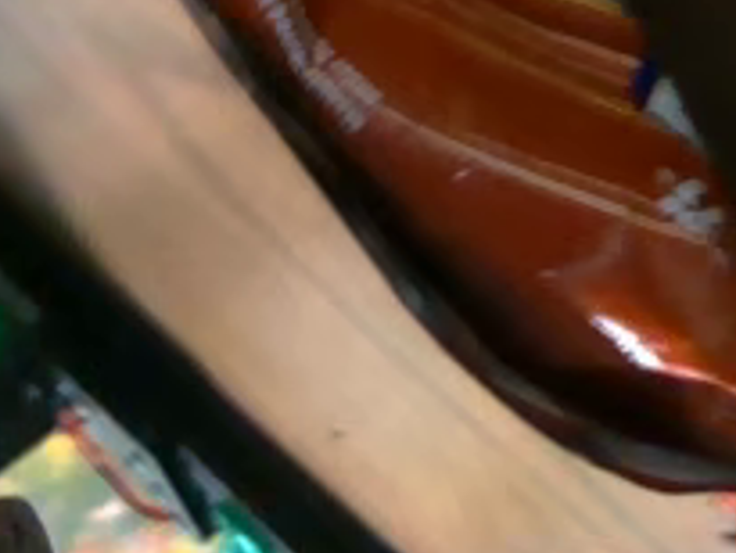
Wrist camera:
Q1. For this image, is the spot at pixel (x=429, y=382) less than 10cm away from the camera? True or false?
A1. false

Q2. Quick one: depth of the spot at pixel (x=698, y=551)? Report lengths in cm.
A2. 17.8

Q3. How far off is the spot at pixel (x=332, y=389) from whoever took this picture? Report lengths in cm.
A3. 28.5

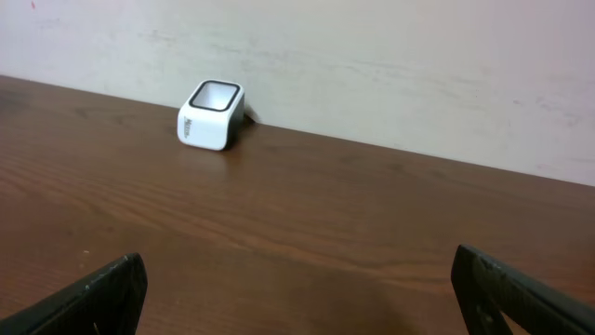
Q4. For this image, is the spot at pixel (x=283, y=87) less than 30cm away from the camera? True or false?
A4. false

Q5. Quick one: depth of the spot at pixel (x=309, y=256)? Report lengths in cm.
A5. 32.6

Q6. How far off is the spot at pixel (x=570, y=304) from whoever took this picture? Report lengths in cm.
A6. 6.1

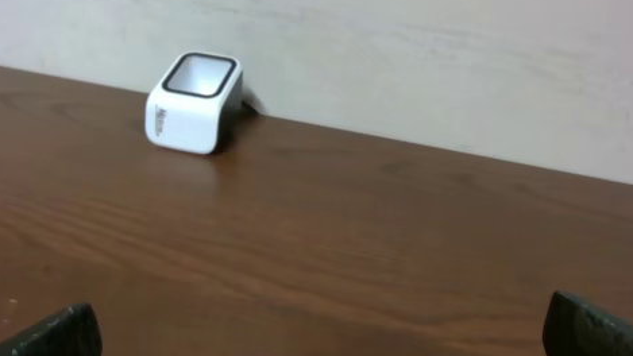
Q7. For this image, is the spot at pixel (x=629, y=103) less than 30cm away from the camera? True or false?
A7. false

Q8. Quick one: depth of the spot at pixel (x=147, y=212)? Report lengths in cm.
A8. 40.0

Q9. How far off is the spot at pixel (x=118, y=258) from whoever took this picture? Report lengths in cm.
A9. 34.5

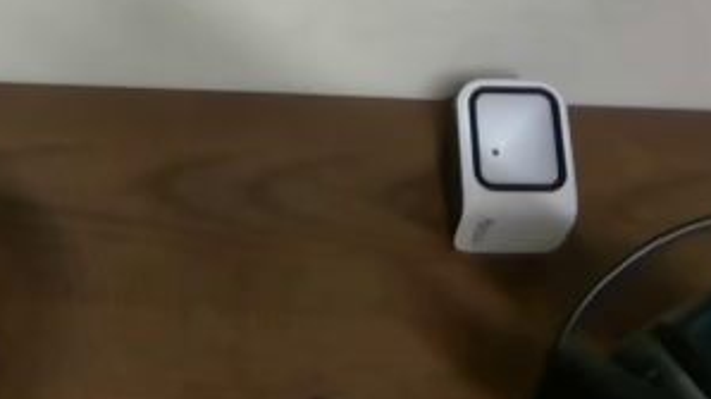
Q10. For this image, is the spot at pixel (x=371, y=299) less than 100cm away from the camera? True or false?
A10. true

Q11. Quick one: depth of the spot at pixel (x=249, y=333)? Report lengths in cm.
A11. 60.3

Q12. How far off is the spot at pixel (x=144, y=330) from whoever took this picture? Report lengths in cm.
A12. 58.7

